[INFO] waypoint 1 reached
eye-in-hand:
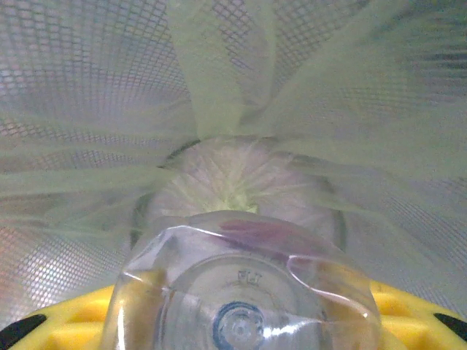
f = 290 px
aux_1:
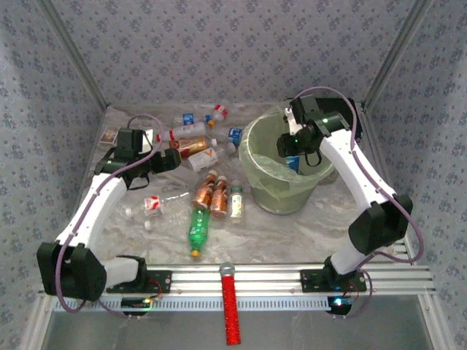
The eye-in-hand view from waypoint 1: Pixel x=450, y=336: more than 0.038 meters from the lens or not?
yes

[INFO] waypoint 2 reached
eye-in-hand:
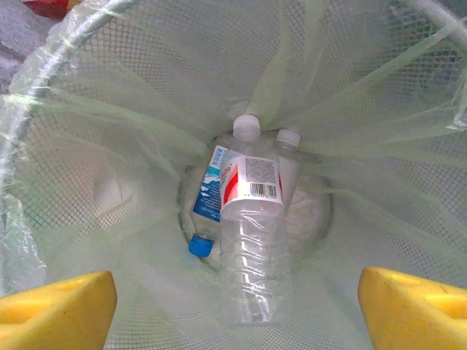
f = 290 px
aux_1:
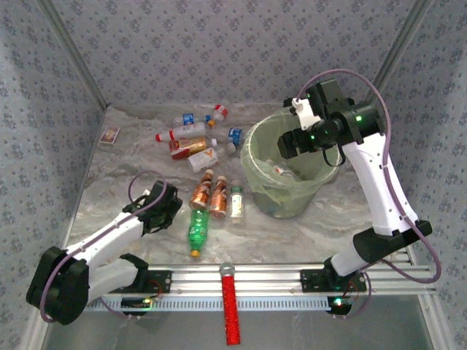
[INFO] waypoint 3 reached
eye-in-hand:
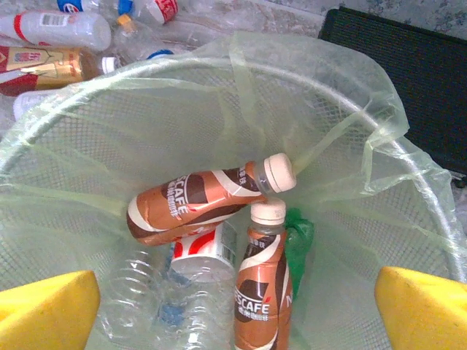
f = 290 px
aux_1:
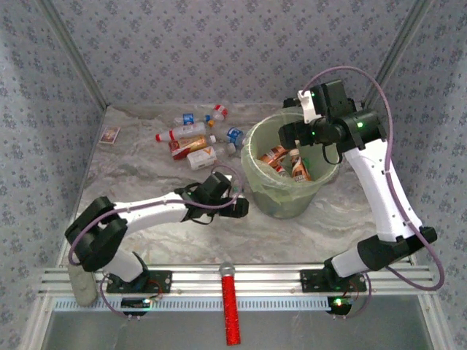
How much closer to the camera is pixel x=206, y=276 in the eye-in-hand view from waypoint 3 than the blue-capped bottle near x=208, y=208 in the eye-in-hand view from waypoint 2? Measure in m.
0.072

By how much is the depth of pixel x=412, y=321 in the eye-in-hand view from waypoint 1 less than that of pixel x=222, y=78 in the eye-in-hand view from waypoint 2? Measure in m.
0.164

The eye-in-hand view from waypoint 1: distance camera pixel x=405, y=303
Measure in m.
0.067

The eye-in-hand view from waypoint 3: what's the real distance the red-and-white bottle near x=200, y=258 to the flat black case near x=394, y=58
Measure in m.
0.392

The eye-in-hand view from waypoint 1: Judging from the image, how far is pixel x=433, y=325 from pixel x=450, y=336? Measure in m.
0.003

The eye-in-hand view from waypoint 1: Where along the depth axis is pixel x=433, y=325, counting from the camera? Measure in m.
0.058

